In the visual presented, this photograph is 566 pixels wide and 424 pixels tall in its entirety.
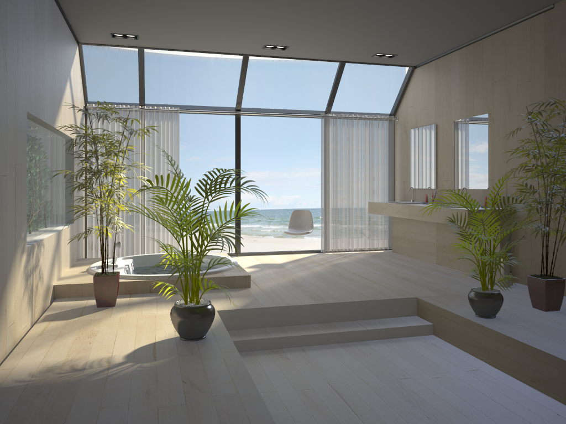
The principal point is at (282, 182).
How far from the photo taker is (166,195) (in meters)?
2.95

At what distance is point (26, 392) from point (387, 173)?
6.02 metres

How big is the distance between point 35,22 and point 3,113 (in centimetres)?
115

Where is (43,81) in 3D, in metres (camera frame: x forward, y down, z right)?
(4.01, -0.83, -1.96)

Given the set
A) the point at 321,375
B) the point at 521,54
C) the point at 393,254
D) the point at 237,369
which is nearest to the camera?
the point at 237,369

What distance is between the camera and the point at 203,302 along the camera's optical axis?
330 centimetres

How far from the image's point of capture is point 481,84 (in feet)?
18.7

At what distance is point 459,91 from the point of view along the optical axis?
240 inches

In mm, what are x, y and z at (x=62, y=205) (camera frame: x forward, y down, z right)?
(5164, 237, -2325)

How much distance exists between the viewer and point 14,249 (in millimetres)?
3156

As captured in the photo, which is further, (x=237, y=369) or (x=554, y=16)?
(x=554, y=16)

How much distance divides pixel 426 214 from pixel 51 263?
160 inches

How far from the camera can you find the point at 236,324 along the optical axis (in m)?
4.05

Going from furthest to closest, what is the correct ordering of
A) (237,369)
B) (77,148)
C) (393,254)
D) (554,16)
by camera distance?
1. (393,254)
2. (77,148)
3. (554,16)
4. (237,369)

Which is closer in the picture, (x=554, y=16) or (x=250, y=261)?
(x=554, y=16)

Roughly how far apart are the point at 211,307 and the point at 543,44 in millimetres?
4029

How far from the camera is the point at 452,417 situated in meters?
2.72

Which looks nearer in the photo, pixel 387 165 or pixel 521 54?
pixel 521 54

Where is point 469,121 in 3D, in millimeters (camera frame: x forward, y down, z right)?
(5906, -736, 2252)

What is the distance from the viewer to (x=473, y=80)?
583 centimetres

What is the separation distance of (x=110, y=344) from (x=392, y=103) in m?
15.7

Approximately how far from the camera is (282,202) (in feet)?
57.7

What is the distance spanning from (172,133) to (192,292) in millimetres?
3804
